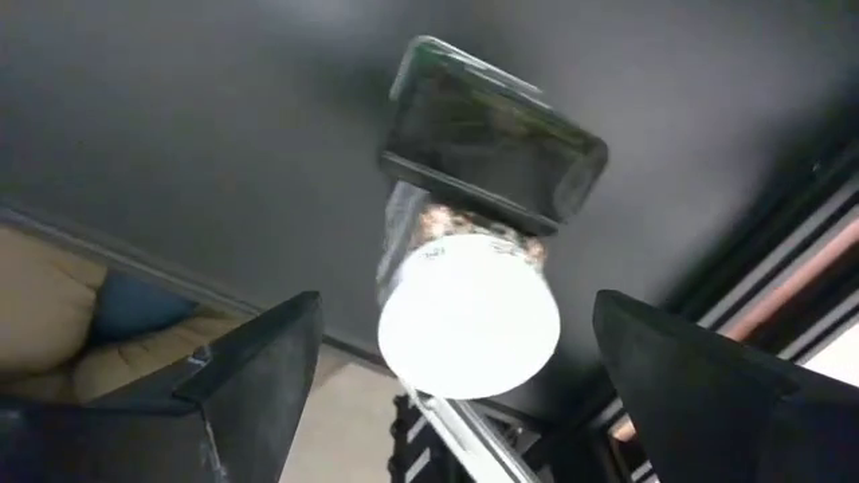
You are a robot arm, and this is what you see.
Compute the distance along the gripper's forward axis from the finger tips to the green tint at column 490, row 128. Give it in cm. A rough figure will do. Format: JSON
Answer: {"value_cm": 3}
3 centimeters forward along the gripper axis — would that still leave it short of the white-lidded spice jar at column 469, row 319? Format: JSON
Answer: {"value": false}
